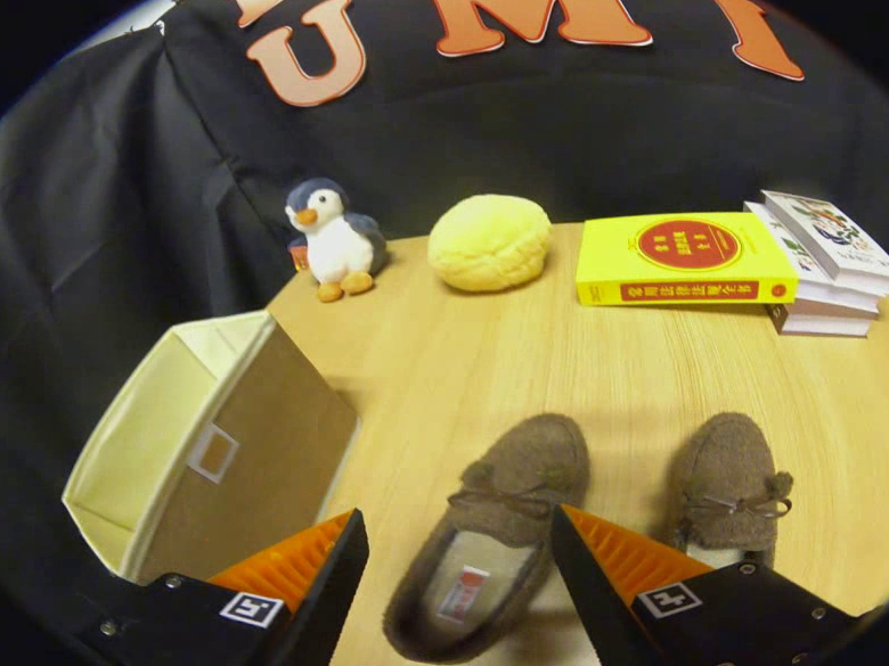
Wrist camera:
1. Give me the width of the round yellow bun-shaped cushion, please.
16cm, roughly.
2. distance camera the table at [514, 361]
40cm from the camera.
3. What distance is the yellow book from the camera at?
The camera is 35cm from the yellow book.
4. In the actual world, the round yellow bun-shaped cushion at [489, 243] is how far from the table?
About 17cm apart.
